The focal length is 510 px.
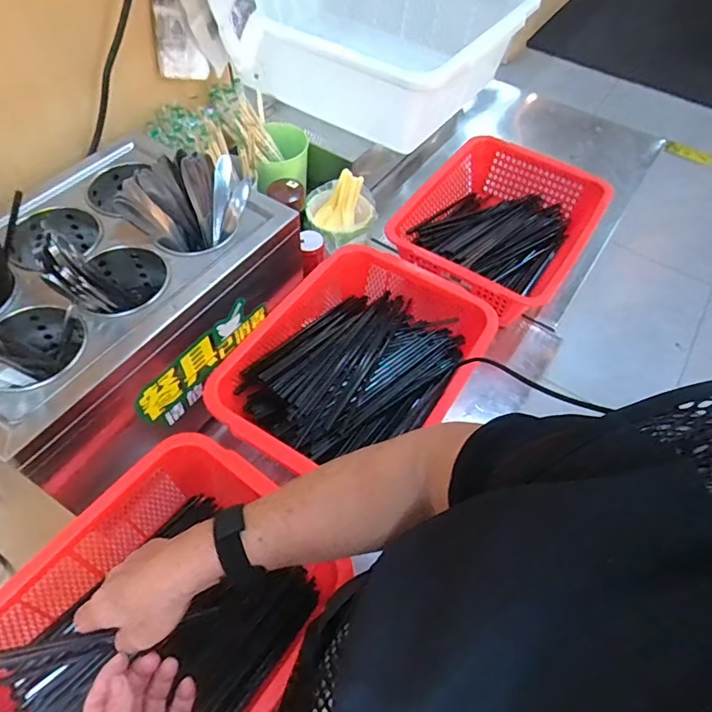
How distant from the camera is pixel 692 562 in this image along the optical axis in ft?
0.558

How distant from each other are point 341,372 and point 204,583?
13.17 inches

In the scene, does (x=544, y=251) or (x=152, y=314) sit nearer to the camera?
(x=152, y=314)

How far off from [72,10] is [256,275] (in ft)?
1.218

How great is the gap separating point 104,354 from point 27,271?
0.149 metres

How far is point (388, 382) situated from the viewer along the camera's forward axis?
0.680 metres

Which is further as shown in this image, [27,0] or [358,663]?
[27,0]

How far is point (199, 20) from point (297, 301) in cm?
41.3

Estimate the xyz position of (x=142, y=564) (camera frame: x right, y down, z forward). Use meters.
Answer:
(-0.175, 0.171, 0.422)

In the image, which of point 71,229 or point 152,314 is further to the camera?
point 71,229

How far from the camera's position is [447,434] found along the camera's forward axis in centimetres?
39.1

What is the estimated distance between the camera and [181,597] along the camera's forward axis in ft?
1.327

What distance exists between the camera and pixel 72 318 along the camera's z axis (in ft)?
1.680

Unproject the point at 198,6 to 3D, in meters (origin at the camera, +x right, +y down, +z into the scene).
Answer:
(-0.215, -0.476, 0.701)

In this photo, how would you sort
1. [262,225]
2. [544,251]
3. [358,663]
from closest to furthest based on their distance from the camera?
[358,663] < [262,225] < [544,251]

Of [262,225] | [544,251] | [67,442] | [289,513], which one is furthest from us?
[544,251]

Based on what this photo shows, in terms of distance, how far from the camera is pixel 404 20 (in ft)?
3.562

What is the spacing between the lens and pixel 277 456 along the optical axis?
0.571 m

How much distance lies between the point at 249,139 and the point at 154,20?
0.632 ft

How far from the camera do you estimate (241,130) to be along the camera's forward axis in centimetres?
79.8

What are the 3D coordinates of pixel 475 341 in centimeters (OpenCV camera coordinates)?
(16.6, -2.0, 71.4)

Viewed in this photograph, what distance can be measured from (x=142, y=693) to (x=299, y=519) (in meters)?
0.210

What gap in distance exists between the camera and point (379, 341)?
71.2cm
